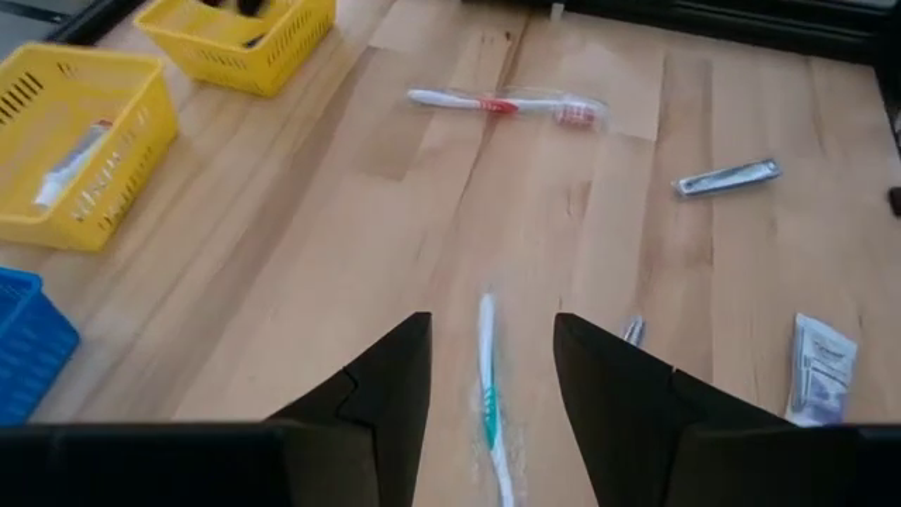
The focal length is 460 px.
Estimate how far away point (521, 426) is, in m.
0.259
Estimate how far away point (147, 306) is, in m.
0.292
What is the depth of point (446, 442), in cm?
25.3
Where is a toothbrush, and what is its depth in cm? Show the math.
Position in the image: (577, 111)
Edges: (425, 104), (605, 112)
Size in the image = sqrt((605 - 425)**2 + (112 - 104)**2) = 180 px
Real size ~ 15.6 cm
Depth = focal length * real size / size in the image = 460 * 15.6 / 180 = 39.9 cm
